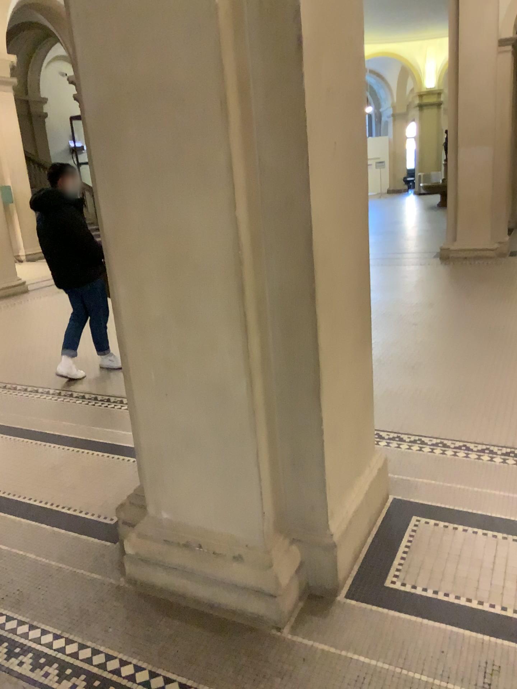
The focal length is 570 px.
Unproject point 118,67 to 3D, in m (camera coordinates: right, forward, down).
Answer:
(-0.44, 1.80, -0.85)

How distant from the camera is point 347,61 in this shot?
2.07 meters

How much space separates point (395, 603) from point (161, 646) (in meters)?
0.85

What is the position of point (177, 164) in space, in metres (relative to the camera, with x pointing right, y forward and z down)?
(-0.25, 1.80, -0.55)

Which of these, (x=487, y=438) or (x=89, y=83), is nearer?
(x=89, y=83)

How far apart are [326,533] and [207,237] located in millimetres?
1192

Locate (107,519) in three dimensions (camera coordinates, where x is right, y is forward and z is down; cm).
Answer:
(-73, 278, 89)

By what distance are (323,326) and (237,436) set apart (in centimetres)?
49

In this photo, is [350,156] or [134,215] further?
[350,156]

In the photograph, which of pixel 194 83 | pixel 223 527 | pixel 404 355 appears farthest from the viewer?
pixel 404 355

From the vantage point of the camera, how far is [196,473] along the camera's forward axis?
2.15 meters

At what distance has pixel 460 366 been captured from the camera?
4383 mm

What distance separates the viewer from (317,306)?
77.2 inches

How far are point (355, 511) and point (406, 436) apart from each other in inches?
41.0

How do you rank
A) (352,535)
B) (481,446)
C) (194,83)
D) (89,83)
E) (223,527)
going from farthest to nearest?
(481,446)
(352,535)
(223,527)
(89,83)
(194,83)

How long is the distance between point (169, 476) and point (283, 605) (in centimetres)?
63

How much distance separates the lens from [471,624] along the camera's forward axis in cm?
196

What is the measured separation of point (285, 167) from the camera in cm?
184

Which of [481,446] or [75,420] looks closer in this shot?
[481,446]

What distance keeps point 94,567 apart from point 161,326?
3.77 ft

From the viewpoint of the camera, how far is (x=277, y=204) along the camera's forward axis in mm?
1889

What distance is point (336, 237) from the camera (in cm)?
208

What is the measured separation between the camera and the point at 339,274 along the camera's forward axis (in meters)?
2.12
